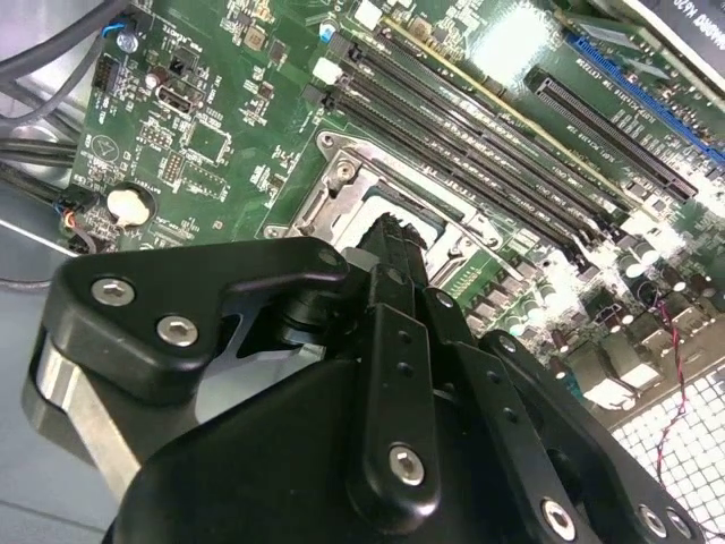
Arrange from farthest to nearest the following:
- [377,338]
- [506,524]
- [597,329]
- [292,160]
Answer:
[597,329] → [292,160] → [377,338] → [506,524]

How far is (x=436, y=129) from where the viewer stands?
0.620 feet

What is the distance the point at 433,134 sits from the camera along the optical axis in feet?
0.62

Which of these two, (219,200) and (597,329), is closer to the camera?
(219,200)

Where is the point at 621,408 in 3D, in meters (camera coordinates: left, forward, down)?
(-0.144, 0.246, 0.077)

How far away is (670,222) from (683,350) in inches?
2.76

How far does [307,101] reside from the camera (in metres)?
0.19

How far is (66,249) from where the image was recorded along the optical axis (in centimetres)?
22.9

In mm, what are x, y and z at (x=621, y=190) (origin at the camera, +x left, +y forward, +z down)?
(-117, 199, -35)

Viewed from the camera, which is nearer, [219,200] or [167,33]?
[167,33]

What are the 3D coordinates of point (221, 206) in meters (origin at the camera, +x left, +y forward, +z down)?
(0.067, 0.218, -0.031)

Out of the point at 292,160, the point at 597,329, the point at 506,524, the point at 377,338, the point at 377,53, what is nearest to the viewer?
the point at 506,524

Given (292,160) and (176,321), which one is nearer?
(176,321)

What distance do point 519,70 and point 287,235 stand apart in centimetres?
12.5

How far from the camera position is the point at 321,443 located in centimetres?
6.8

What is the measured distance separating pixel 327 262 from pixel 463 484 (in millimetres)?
58

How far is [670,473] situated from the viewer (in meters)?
0.21

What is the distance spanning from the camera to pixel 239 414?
6.7 centimetres

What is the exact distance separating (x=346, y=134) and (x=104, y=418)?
155 mm

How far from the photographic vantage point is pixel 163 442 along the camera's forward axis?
6.5 cm

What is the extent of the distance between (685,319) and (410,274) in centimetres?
17.8

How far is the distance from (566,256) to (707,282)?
0.255ft

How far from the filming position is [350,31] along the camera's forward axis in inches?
6.61
